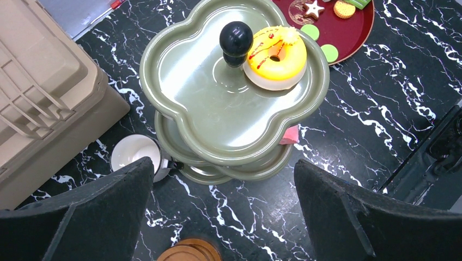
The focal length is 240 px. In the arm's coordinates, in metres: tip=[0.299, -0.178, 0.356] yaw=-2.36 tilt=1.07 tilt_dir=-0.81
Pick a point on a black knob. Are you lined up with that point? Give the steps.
Black knob: pixel (236, 35)
Where the gripper would land if lowered vertically: (222, 167)
Offset right in the image ~ 0.011 m
Offset up in the image ~ 0.103 m
Image right, in the arm's axes = (cos(yaw), sin(yaw)) = (cos(-2.36), sin(-2.36)) = (-0.710, -0.704)
Image up, in the arm's axes = (-sin(yaw), cos(yaw)) = (0.704, -0.710)
Move = offset right * image right + offset up * image up = 0.011 * (-0.710, -0.704) + 0.103 * (0.704, -0.710) = (0.065, -0.081) m
Goal = tip + move = (0.299, -0.178) + (0.065, -0.081) = (0.364, -0.259) m
Distance to move = sqrt(0.065**2 + (-0.081)**2) = 0.104 m
Lined up (within 0.02 m)? 0.104 >= 0.02, so no
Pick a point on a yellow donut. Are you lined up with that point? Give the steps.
Yellow donut: pixel (276, 56)
Where the gripper would land if lowered vertically: (222, 167)
Offset right in the image ~ 0.055 m
Offset up in the image ~ 0.112 m
Image right, in the arm's axes = (cos(yaw), sin(yaw)) = (cos(-2.36), sin(-2.36)) = (-0.710, -0.704)
Image up, in the arm's axes = (-sin(yaw), cos(yaw)) = (0.704, -0.710)
Move = offset right * image right + offset up * image up = 0.055 * (-0.710, -0.704) + 0.112 * (0.704, -0.710) = (0.040, -0.118) m
Goal = tip + move = (0.299, -0.178) + (0.040, -0.118) = (0.339, -0.296) m
Distance to move = sqrt(0.040**2 + (-0.118)**2) = 0.125 m
Lined up (within 0.02 m)? 0.125 >= 0.02, so no
